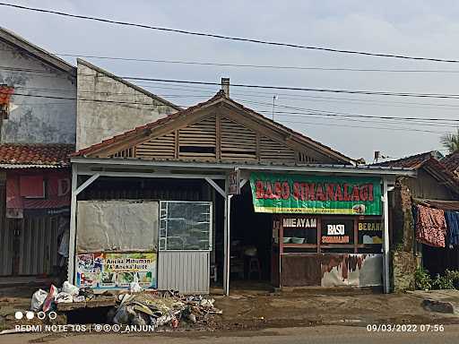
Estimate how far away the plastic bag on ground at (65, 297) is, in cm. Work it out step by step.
Edges: (55, 297), (73, 297)
Real span ≈ 35.5 cm
Apparent span = 73 − 55 = 18 px
Focal length ≈ 530 px
Distance from the camera = focal length × real span ÷ apparent span = 530 × 35.5 ÷ 18 = 1045.3 cm
